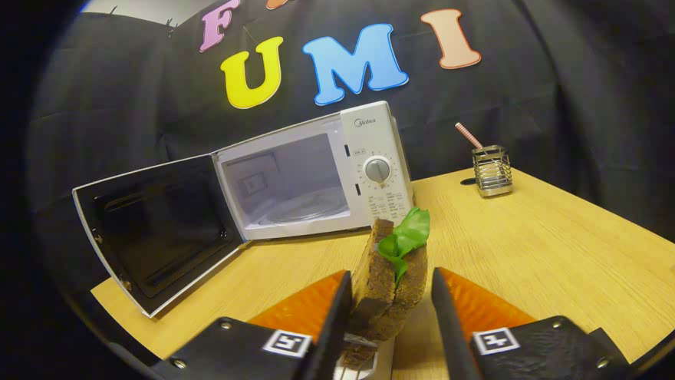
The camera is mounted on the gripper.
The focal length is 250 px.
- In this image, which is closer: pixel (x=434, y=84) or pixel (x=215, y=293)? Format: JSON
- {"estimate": "pixel (x=215, y=293)"}
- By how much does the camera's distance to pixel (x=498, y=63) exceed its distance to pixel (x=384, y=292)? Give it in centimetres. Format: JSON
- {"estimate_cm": 47.8}
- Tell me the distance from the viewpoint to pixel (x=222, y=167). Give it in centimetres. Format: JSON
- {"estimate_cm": 50.8}
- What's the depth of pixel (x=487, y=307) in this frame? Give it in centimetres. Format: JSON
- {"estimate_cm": 8.7}
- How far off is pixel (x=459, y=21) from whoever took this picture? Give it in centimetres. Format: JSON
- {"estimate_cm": 60.9}
